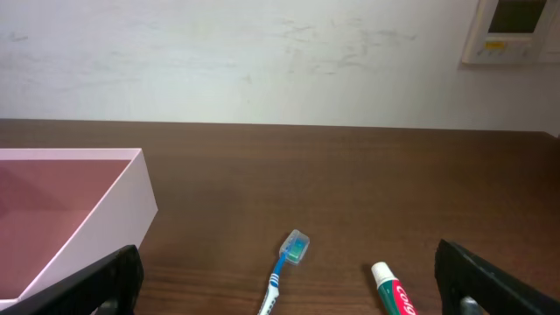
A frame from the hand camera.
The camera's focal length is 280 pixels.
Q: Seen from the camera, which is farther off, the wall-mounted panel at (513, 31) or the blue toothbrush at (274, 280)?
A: wall-mounted panel
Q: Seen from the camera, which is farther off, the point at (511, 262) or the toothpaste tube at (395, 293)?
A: point at (511, 262)
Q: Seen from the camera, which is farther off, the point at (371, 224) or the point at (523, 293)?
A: point at (371, 224)
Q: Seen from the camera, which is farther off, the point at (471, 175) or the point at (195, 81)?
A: point at (195, 81)
